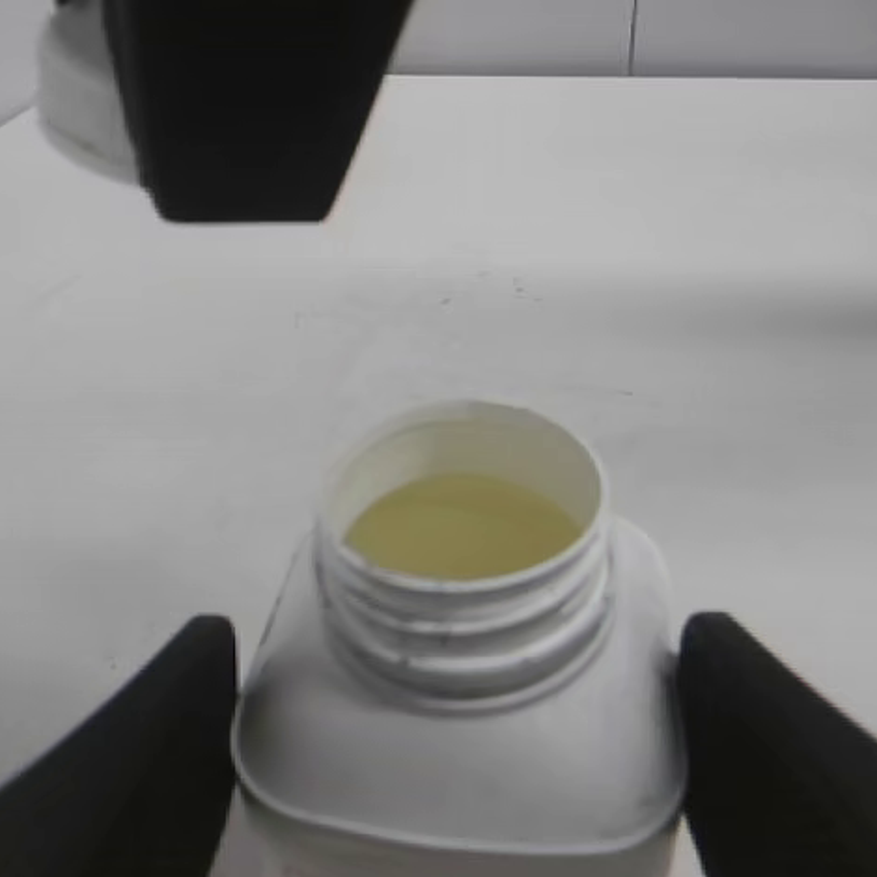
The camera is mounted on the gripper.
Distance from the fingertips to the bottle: 0.022 m.
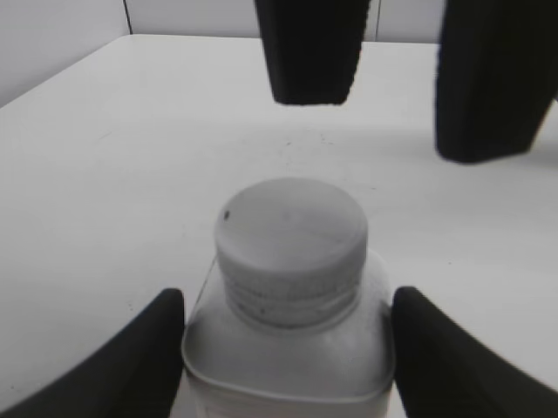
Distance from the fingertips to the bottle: 0.022 m.
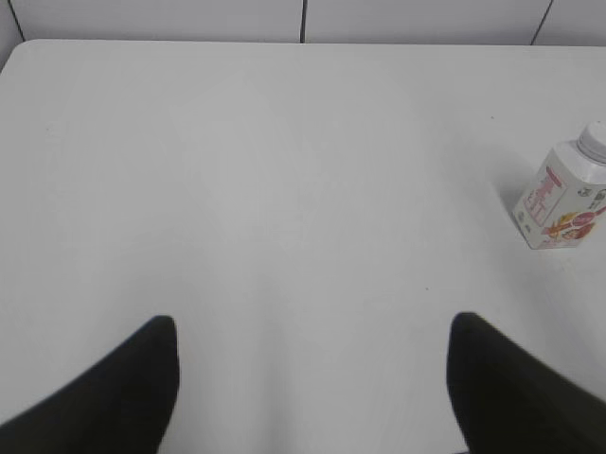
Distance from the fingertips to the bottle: 0.383 m.
